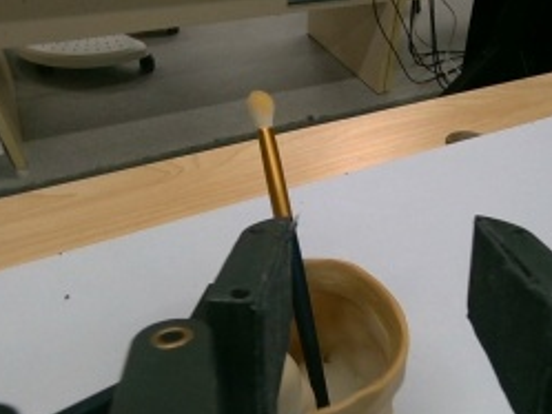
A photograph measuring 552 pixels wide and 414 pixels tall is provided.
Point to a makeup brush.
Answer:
(273, 180)

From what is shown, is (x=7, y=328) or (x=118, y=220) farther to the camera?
(x=118, y=220)

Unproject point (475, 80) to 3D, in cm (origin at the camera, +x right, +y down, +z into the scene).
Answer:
(60.0, -38.0, 140.0)

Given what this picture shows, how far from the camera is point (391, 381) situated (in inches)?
6.28

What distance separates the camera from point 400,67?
1666 mm

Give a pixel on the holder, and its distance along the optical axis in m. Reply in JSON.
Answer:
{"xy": [351, 404], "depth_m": 0.152}

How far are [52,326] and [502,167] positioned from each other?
1.092 feet

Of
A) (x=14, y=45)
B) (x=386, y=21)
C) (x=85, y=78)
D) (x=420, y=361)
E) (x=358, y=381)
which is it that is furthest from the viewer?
(x=85, y=78)

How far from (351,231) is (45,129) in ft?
4.620

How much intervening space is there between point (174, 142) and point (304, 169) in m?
1.112

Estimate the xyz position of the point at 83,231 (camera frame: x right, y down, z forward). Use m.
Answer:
(-0.132, 0.017, 0.350)

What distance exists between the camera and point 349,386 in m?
0.223

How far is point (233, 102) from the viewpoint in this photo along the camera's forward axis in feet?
5.331

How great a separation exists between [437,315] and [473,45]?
1332mm

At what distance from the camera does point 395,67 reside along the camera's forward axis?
1.660 meters

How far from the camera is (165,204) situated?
0.371 meters

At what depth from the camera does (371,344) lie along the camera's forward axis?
0.200 metres

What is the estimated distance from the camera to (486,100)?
0.494m

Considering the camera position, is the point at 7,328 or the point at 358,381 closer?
the point at 358,381
